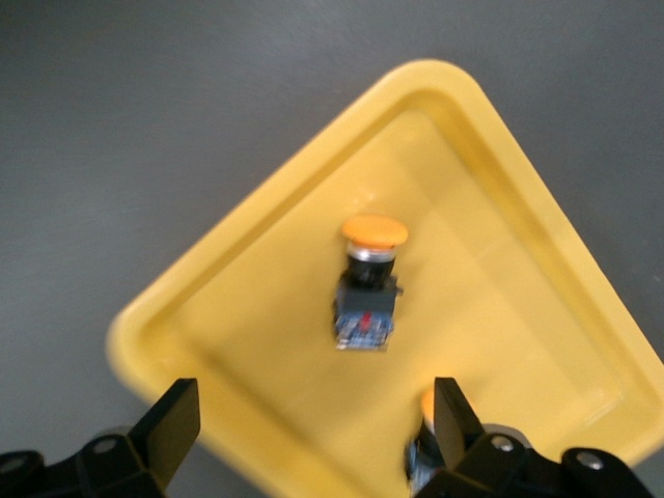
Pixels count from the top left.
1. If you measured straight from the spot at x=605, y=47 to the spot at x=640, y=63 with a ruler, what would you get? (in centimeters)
roughly 2.6 cm
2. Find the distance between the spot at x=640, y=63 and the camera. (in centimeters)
24.8 cm.
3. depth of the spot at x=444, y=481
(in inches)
I'd estimate 3.3 in.
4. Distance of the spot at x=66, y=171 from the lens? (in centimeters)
Approximately 24.2 cm.
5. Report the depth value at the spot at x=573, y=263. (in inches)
About 10.2 in from the camera.
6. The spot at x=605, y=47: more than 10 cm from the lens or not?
Yes
